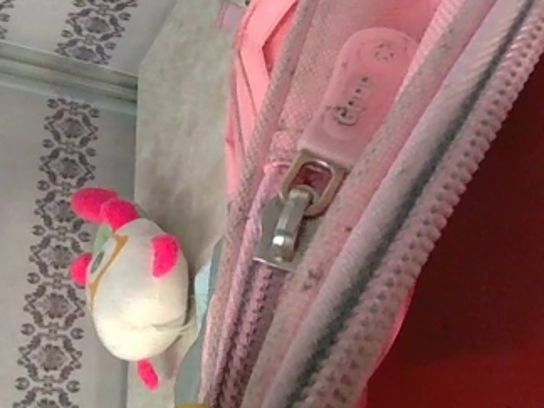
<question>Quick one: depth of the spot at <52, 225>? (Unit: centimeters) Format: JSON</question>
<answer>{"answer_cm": 78.6}</answer>
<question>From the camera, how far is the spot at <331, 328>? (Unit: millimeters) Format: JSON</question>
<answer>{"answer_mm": 72}</answer>
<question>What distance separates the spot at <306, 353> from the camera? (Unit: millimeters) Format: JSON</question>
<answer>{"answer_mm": 71}</answer>
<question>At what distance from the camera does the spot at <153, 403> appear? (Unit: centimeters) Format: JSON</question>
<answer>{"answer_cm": 61.0}</answer>
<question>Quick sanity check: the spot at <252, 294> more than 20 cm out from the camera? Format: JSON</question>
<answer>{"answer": false}</answer>
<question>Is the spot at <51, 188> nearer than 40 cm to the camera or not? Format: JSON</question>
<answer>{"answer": false}</answer>
